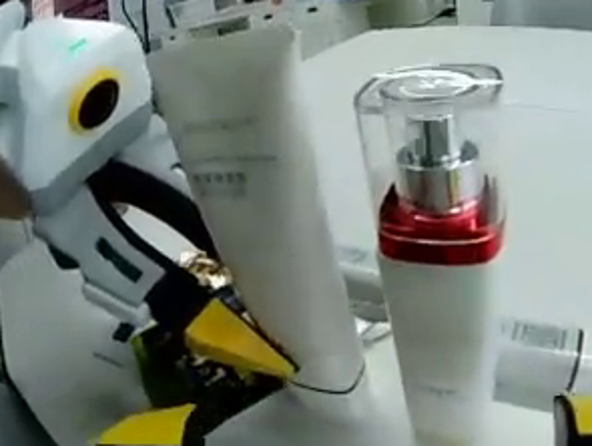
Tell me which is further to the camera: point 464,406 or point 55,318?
point 55,318

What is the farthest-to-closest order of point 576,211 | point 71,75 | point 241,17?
1. point 241,17
2. point 576,211
3. point 71,75

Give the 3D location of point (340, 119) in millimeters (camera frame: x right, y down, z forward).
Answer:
(57, -139, 556)

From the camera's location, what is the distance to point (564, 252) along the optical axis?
25.1 cm

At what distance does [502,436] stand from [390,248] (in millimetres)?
127

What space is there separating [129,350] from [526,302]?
27.6 cm

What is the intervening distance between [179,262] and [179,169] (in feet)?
0.59

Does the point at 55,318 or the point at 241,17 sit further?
the point at 241,17

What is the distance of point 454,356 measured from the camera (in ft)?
0.44

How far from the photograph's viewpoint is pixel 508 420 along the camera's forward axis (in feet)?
0.56

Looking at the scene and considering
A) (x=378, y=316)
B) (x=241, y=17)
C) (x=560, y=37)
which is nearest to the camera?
(x=378, y=316)

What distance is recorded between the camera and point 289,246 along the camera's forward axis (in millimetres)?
145

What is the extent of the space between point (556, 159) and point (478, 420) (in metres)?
0.29

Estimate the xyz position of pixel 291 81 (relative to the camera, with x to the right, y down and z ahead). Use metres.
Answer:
(-0.002, -0.041, 0.118)

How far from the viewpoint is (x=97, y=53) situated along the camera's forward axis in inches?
5.49

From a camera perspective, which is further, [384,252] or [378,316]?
[378,316]

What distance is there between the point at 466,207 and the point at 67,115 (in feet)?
0.47

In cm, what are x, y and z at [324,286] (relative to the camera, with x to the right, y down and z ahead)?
(1.0, 2.3, 15.6)

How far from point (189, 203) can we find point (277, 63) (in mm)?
105

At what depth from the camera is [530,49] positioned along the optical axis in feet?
2.24

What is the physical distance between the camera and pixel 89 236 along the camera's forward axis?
0.559ft

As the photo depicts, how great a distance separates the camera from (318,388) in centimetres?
18.7

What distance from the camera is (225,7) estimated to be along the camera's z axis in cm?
351.7
